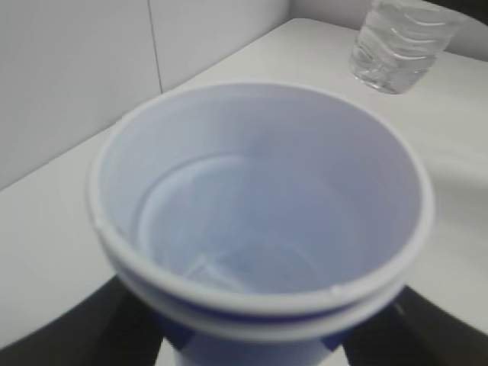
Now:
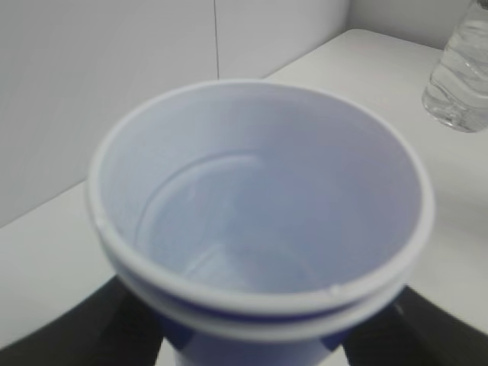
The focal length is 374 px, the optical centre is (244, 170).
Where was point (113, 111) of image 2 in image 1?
[43, 104]
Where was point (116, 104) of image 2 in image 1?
[46, 97]
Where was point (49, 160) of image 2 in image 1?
out of view
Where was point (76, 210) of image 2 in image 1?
[9, 214]
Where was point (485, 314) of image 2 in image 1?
[433, 282]
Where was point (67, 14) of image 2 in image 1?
out of view
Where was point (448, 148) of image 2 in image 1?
[393, 125]
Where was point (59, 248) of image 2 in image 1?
out of view
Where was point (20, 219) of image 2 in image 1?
out of view
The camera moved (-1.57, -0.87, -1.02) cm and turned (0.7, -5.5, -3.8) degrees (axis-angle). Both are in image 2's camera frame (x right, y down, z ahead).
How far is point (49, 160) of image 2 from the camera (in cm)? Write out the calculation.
Same point in image 1: out of view, so can't triangulate
Depth by eye: about 34.9 cm
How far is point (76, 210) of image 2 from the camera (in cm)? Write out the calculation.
Same point in image 1: (9, 214)
Lens distortion: small
Without the rotation = (9, 214) rotated by (-0.7, 5.5, 3.8) degrees = (54, 202)
Parallax in x = 54 - 76 = -22 px
Pixels from centre = 54 - 244 = -190 px
Depth = (focal length * move right - pixels from centre * move ahead) / parallax = (374 * (-1.57) - (-190) * (-1.02)) / (-22) = (-587.18 - 193.8) / (-22) = -780.98 / (-22) = 35.5 cm
